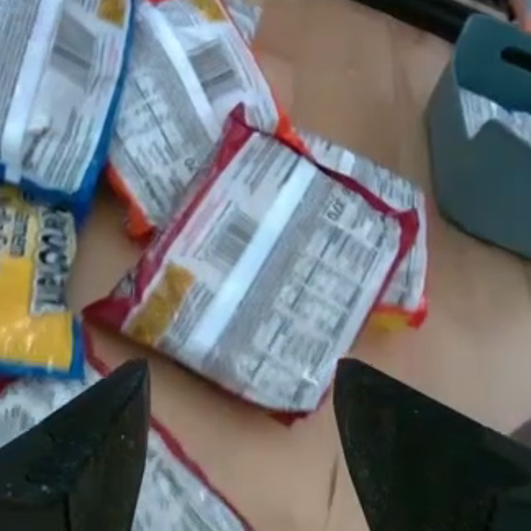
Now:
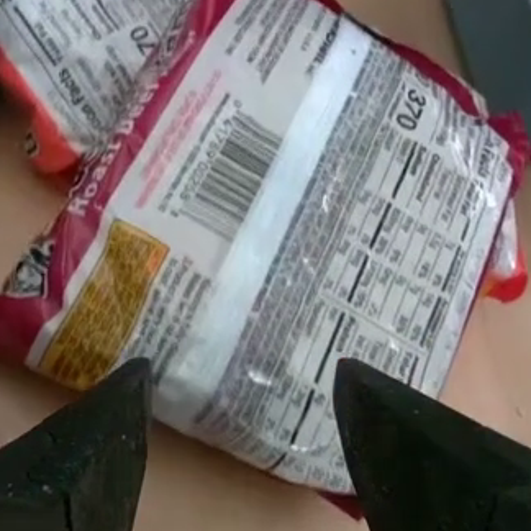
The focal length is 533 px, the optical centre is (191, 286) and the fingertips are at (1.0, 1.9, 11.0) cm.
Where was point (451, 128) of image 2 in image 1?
[361, 220]
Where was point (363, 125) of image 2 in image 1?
[307, 217]
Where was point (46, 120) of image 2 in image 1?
[136, 207]
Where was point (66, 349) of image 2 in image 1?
[141, 323]
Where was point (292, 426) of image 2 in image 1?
[252, 370]
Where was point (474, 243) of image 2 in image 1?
[369, 284]
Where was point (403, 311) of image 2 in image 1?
[322, 317]
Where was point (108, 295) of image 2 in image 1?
[163, 298]
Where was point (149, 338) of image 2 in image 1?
[182, 320]
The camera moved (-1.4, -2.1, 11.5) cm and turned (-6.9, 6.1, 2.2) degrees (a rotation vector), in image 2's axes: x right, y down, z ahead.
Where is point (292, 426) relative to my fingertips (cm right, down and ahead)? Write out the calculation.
In image 1: (252, 370)
Lens distortion: small
With the camera's turn undone = (252, 370) rotated by (6.9, -6.1, -2.2) degrees = (196, 303)
Disparity in y = 303 - 426 = -123 px
Pixels from centre = 303 - 286 = 17 px
Depth = (focal length · move down - pixels from centre · move ahead) / disparity = (533 · (-2.1) - 17 · 11.5) / (-123) = (-1119.3 - 195.5) / (-123) = -1314.8 / (-123) = 10.7 cm
Right of the camera = (x - centre x) · depth / focal length = (292 - 191) · 10.7 / 533 = 2.0 cm
Down from the camera = (y - centre y) · depth / focal length = (426 - 286) · 10.7 / 533 = 2.8 cm
From the fingertips = (right, down, depth) - fingertips = (2.0, 2.8, 10.7) - (1.0, 1.9, 11.0) = (1.0, 0.9, -0.3) cm
Between the fingers? yes
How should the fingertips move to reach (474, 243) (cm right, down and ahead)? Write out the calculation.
In image 1: (369, 284)
Lens distortion: small
With the camera's turn undone = (369, 284) rotated by (6.9, -6.1, -2.2) degrees = (308, 215)
Disparity in x = 308 - 474 = -166 px
Pixels from centre = 308 - 191 = 117 px
Depth = (focal length · move right - pixels from centre · move ahead) / disparity = (533 · (-1.4) - 117 · 11.5) / (-166) = (-746.2 - 1345.5) / (-166) = -2091.7 / (-166) = 12.6 cm
Right of the camera = (x - centre x) · depth / focal length = (474 - 191) · 12.6 / 533 = 6.7 cm
Down from the camera = (y - centre y) · depth / focal length = (243 - 286) · 12.6 / 533 = -1.0 cm
From the fingertips = (right, down, depth) - fingertips = (6.7, -1.0, 12.6) - (1.0, 1.9, 11.0) = (5.7, -2.9, 1.6) cm
Between the fingers? no
